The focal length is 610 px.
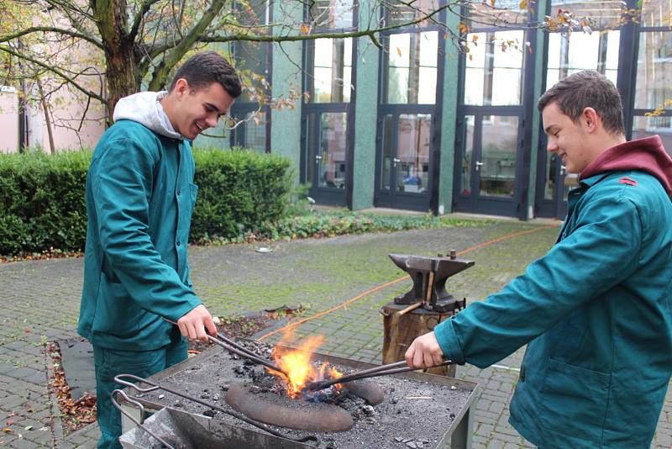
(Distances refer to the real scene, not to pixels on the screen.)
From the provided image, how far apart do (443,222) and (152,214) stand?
13.5 meters

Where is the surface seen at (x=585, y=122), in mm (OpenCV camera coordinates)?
(898, -367, 2205)

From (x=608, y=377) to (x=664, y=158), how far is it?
0.80m

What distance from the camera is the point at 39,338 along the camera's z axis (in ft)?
20.0

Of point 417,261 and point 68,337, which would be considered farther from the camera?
point 68,337

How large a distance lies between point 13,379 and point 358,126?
13.4m

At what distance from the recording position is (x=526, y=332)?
6.64 ft

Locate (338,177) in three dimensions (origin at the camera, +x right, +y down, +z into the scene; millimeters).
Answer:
(63, -1394, 18344)

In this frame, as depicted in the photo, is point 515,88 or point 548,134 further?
point 515,88

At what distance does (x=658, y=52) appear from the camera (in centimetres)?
1473

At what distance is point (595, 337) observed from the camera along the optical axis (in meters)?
2.11

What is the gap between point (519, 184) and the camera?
53.2 ft

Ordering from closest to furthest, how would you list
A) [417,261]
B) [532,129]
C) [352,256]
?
[417,261] → [352,256] → [532,129]

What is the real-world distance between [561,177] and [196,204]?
948 centimetres

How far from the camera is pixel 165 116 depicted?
2.82m

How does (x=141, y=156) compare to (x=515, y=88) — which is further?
(x=515, y=88)

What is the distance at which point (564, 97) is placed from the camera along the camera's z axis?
2229 mm

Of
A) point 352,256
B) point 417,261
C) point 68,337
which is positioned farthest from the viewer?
point 352,256

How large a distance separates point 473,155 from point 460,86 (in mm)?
1977

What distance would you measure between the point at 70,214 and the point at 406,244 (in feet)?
20.6

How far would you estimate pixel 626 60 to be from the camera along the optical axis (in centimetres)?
1480

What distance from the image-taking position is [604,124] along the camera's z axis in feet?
7.23

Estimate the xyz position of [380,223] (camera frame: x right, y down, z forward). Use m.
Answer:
(1.10, -0.03, 14.99)
